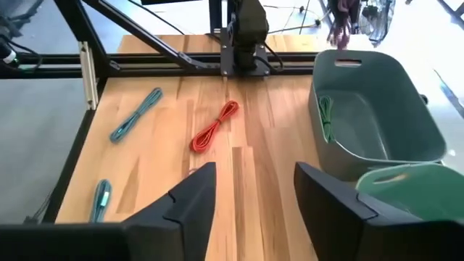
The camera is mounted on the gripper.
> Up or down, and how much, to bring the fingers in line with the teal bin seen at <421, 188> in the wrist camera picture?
down: 17.5 centimetres
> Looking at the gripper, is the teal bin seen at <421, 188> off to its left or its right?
right
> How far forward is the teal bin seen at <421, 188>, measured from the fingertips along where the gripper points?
24.5 centimetres
